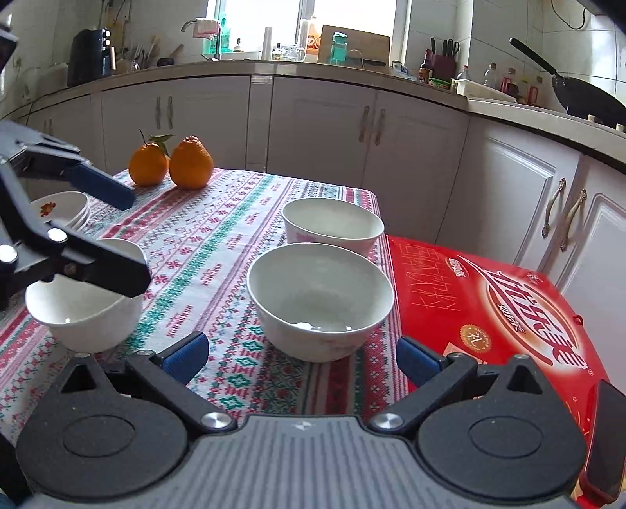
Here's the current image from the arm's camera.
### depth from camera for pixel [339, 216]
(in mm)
around 355 mm

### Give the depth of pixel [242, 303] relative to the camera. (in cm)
around 26.3 cm

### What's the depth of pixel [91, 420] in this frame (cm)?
around 4.4 cm

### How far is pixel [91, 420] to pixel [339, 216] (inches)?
around 13.3 in

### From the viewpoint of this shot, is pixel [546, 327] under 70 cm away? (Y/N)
Y

